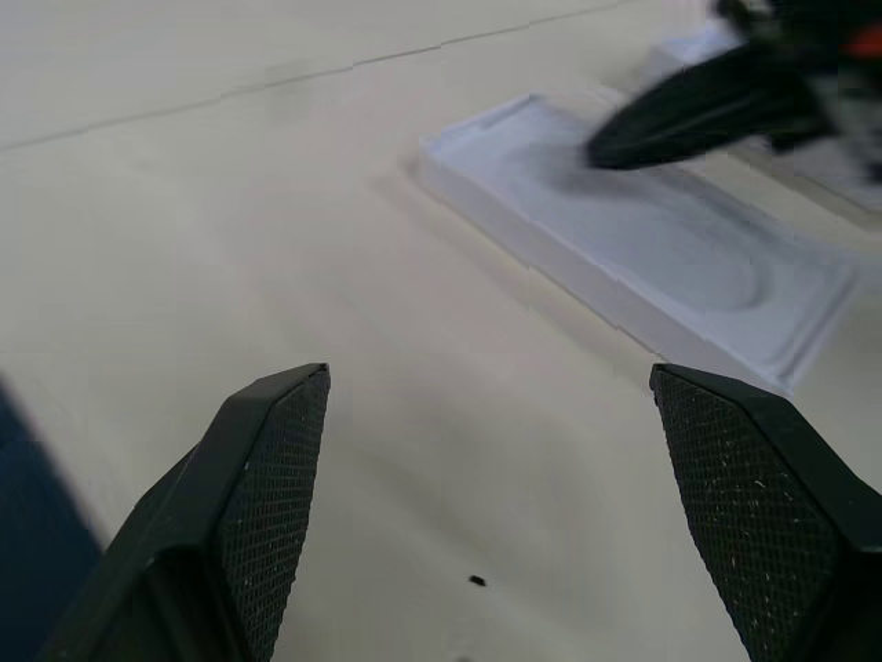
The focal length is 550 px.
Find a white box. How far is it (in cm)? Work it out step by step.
Position in the image: (476, 174)
Edge pixels: (444, 130), (822, 344)
Size in pixels = √((822 - 444)² + (344 - 130)²) = 434 px
True size ≈ 18.7 cm
Depth = focal length · true size / size in pixels = 550 · 18.7 / 434 = 23.7 cm
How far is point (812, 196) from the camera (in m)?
0.291
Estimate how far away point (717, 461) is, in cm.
8.0
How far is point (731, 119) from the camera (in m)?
0.200
